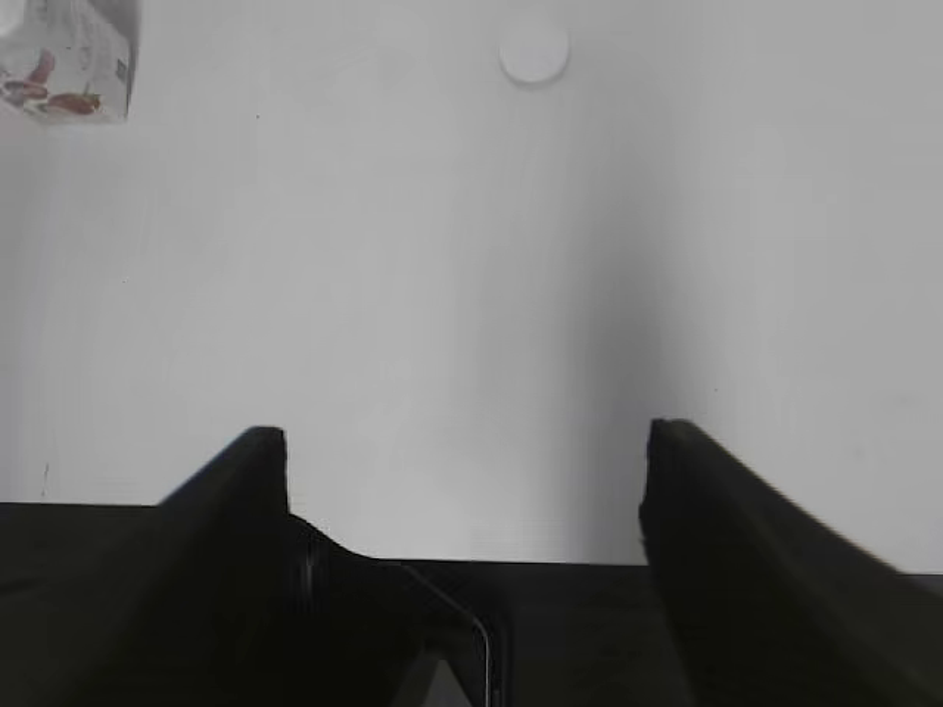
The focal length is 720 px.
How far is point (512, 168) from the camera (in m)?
0.401
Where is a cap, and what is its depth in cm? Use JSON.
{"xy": [535, 53], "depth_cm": 40.4}
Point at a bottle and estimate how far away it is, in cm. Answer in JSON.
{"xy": [67, 61], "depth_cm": 37.1}
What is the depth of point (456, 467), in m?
0.386
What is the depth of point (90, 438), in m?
0.402
